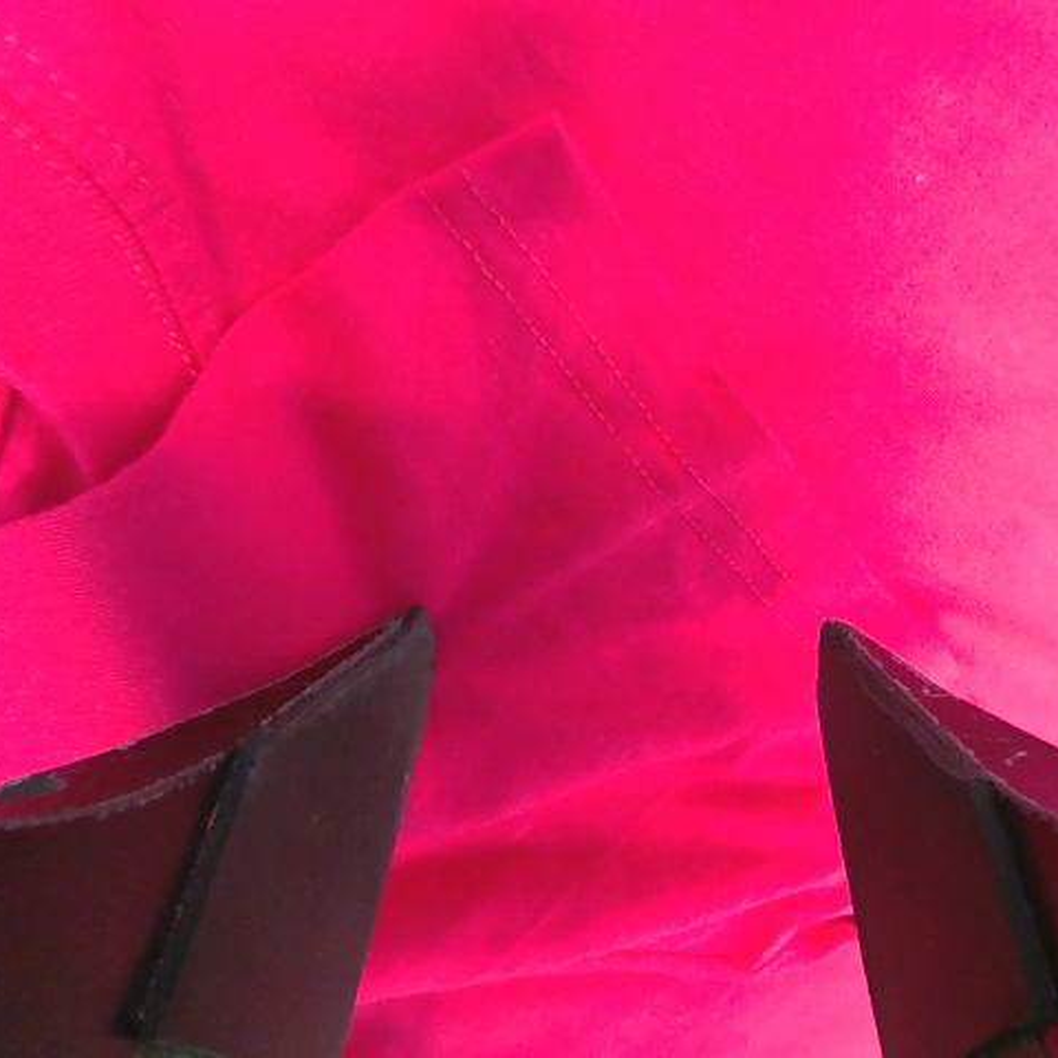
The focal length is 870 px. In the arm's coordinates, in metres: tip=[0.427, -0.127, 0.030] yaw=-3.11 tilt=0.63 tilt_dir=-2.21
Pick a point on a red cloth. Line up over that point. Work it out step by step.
Red cloth: at (933, 325)
Where the gripper would land: (598, 610)
Offset right in the image ≈ 0.072 m
Offset up in the image ≈ 0.047 m
Image right, in the arm's axes = (cos(yaw), sin(yaw)) = (cos(-3.11), sin(-3.11)) = (-1.000, -0.032)
Image up, in the arm's axes = (-sin(yaw), cos(yaw)) = (0.032, -1.000)
Move = offset right × image right + offset up × image up = 0.072 × (-1.000, -0.032) + 0.047 × (0.032, -1.000) = (-0.070, -0.049) m
Goal = tip + move = (0.427, -0.127) + (-0.070, -0.049) = (0.357, -0.176) m
Distance to move = √((-0.070)² + (-0.049)²) = 0.085 m
Lined up before moving (within 0.02 m)? 0.085 ≥ 0.02, so no
